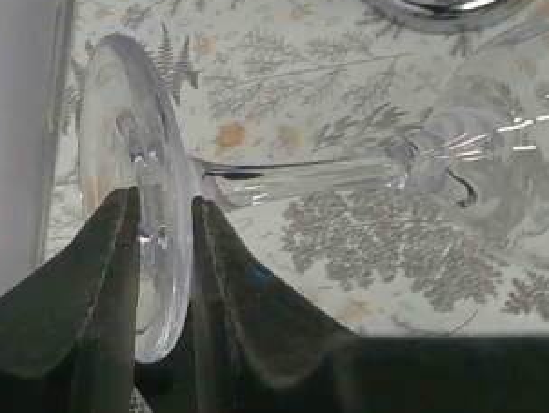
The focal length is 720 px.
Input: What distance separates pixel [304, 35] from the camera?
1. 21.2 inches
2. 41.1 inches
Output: 1. 21.2 inches
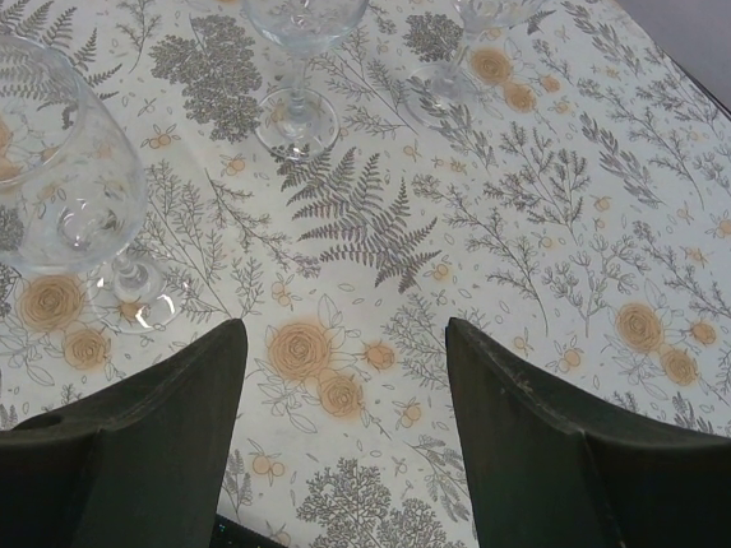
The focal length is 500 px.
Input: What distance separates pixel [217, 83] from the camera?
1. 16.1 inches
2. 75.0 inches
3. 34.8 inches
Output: 1. 16.1 inches
